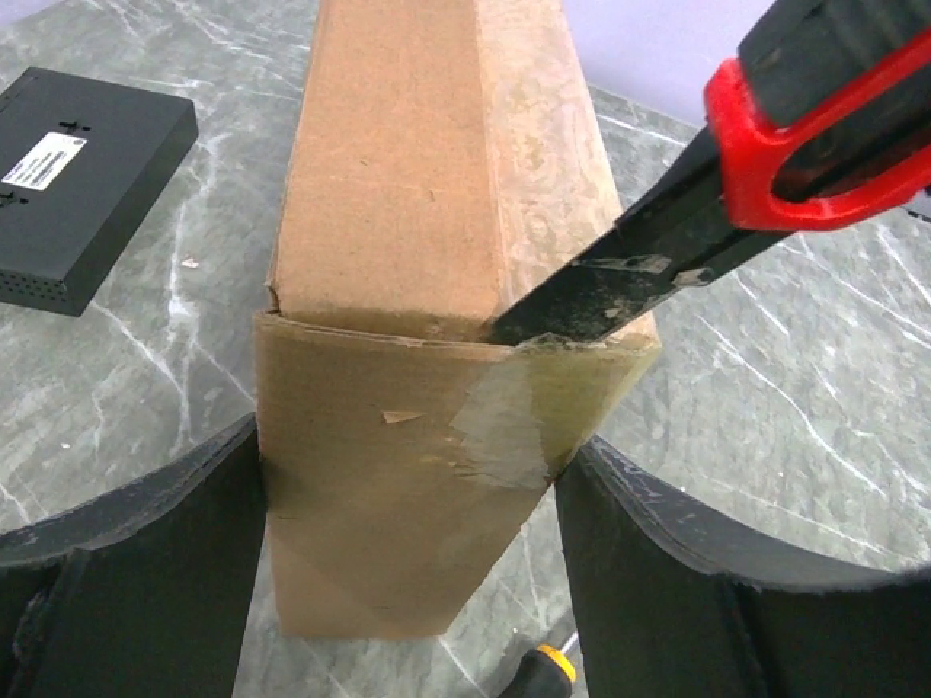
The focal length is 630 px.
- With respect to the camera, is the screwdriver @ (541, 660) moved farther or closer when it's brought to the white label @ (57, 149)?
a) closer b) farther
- b
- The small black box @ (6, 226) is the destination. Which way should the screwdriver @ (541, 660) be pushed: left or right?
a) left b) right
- a
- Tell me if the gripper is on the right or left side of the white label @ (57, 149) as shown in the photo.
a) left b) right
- b
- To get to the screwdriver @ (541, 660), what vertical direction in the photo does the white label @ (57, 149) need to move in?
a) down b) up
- a
